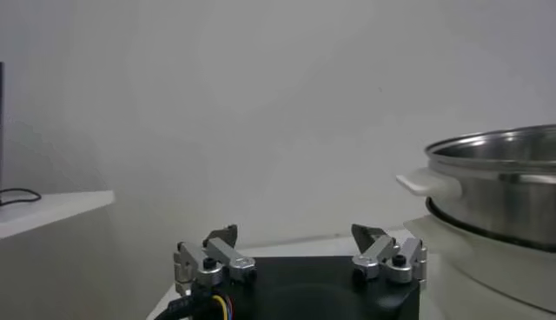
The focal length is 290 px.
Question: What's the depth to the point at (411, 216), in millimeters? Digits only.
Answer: 677

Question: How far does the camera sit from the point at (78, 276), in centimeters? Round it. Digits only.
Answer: 76

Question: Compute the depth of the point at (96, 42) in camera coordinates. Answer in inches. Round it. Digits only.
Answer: 26

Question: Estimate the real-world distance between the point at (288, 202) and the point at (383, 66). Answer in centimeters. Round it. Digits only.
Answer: 38

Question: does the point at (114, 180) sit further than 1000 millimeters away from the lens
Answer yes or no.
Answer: No.

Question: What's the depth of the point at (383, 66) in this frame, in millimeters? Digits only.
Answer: 629

